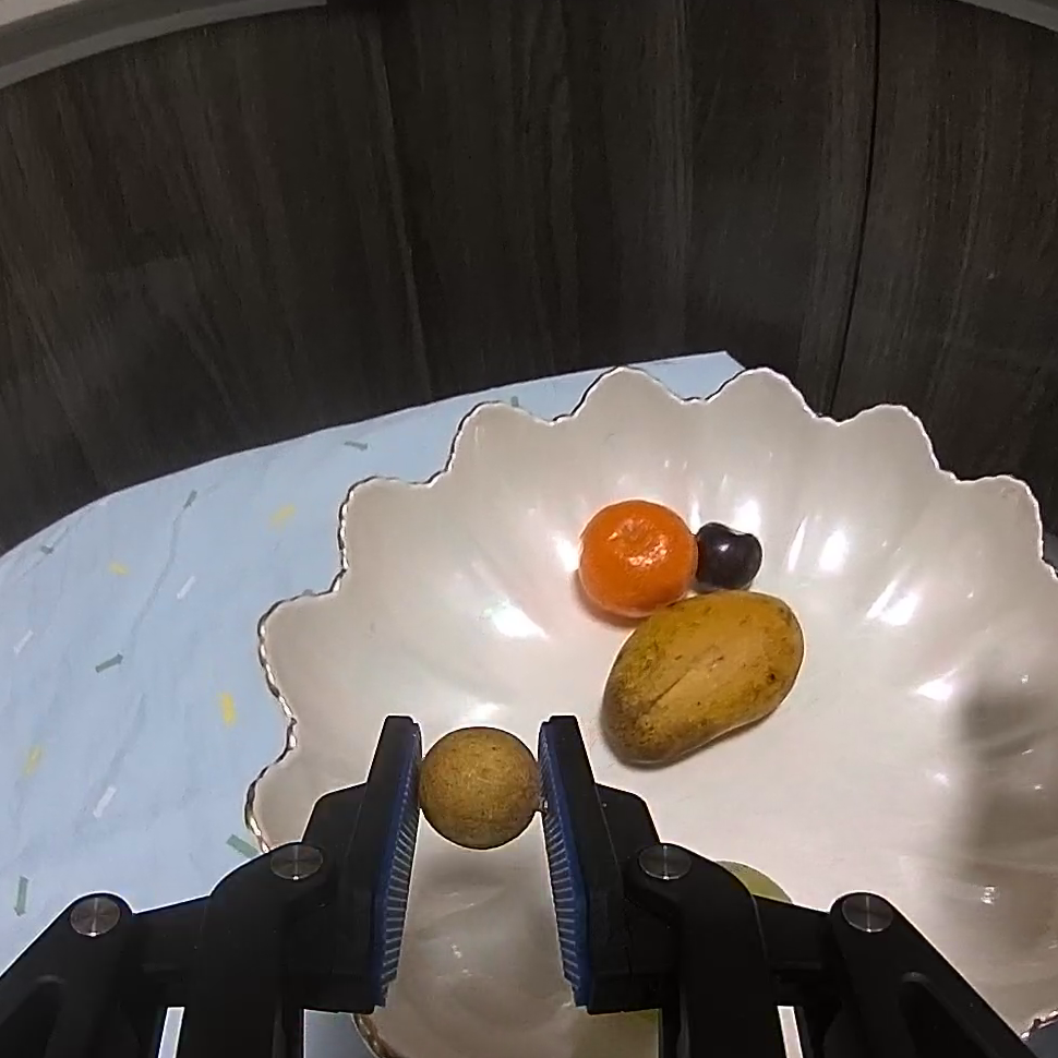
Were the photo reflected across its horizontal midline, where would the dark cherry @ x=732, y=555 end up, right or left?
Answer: Right
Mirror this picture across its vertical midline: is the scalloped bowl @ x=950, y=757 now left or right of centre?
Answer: Left
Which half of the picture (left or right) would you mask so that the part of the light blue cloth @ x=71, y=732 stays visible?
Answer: Right
